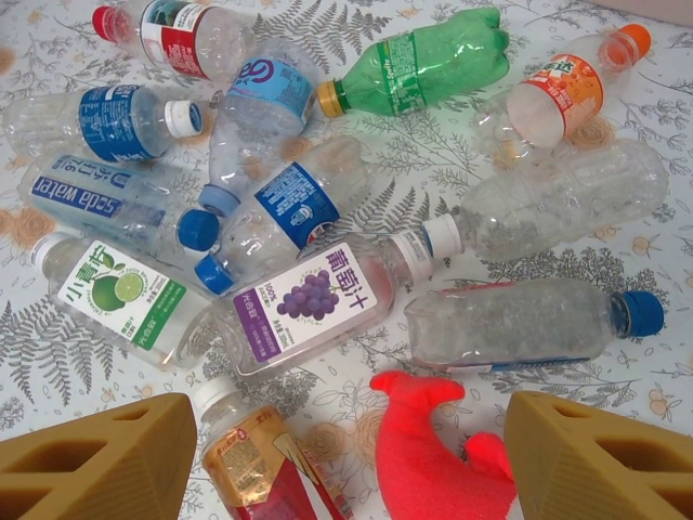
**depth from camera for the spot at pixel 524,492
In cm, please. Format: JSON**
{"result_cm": 8.6}

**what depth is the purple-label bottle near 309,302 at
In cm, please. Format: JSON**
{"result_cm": 30.1}

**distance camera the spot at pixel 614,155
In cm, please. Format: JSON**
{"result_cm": 28.4}

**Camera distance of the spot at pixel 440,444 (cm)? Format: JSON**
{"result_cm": 27.3}

